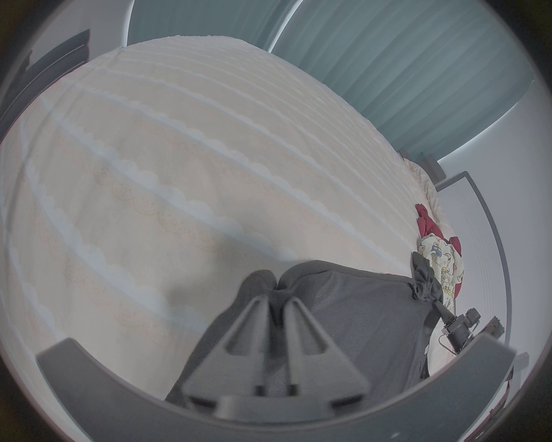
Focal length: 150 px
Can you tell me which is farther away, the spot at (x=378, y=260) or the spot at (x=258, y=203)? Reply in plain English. Looking at the spot at (x=378, y=260) and the spot at (x=258, y=203), the one further back is the spot at (x=378, y=260).
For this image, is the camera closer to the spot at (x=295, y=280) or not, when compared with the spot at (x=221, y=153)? yep
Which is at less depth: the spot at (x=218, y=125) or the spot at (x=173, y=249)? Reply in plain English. Of the spot at (x=218, y=125) and the spot at (x=173, y=249), the one in front from the camera's view is the spot at (x=173, y=249).
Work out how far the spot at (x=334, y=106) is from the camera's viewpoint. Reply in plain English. In camera coordinates, the spot at (x=334, y=106) has a depth of 473 mm.
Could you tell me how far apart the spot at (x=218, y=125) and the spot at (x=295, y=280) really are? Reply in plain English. The distance separating the spot at (x=218, y=125) and the spot at (x=295, y=280) is roughly 199 mm.
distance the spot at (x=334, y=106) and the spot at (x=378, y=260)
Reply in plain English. Taking depth into account, the spot at (x=334, y=106) and the spot at (x=378, y=260) are 581 mm apart.
